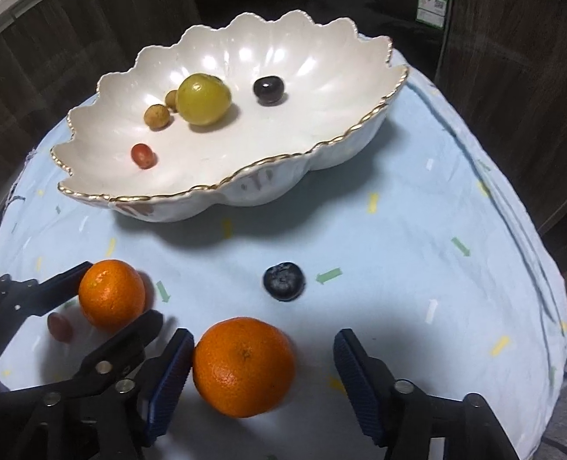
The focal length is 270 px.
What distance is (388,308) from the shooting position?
13.4 centimetres

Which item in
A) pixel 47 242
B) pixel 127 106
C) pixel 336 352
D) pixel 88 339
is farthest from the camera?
pixel 127 106

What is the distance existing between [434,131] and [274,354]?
21.9 centimetres

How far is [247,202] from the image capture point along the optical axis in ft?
0.44

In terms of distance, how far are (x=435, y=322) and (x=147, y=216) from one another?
0.17 m

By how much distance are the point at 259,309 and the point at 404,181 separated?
0.13 metres

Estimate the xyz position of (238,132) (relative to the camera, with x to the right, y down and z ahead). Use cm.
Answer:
(-3.6, -8.2, 21.2)

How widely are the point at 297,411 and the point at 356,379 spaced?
4.9cm

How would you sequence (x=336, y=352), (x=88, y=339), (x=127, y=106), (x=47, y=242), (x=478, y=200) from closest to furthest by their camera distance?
1. (x=336, y=352)
2. (x=88, y=339)
3. (x=478, y=200)
4. (x=47, y=242)
5. (x=127, y=106)

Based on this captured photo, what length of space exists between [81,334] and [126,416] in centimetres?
13.2

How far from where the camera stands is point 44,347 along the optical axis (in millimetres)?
133

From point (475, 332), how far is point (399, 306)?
5.3 cm

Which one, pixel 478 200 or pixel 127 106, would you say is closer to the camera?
pixel 478 200

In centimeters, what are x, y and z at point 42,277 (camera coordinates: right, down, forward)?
(-21.5, 3.6, 16.6)

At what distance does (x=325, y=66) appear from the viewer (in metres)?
0.22

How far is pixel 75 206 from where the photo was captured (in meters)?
0.20

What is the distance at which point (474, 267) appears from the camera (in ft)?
0.45

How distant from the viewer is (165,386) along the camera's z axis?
7.2 cm

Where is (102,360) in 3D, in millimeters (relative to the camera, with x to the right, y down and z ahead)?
(-77, 54, 86)

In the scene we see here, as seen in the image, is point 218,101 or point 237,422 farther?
point 218,101

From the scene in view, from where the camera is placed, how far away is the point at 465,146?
18.3 cm

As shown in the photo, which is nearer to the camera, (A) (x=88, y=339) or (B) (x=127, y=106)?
(A) (x=88, y=339)

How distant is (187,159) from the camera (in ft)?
0.66
